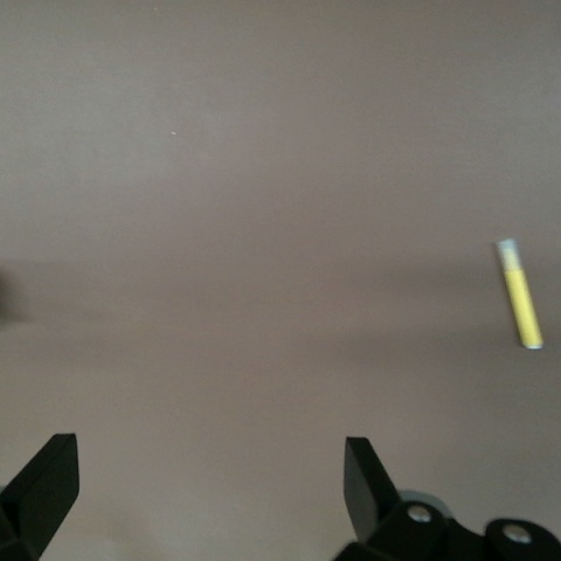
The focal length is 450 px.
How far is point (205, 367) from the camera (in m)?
0.58
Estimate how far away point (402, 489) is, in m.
0.58
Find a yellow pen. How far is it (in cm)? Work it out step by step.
Location: (530, 333)
Endpoints: (504, 239), (534, 348)
Span in the image = sqrt((534 - 504)^2 + (348 - 239)^2) = 113 px
Real span ≈ 13.1 cm
Depth = focal length * real span / span in the image = 450 * 13.1 / 113 = 52.2 cm
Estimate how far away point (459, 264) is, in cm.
51.5
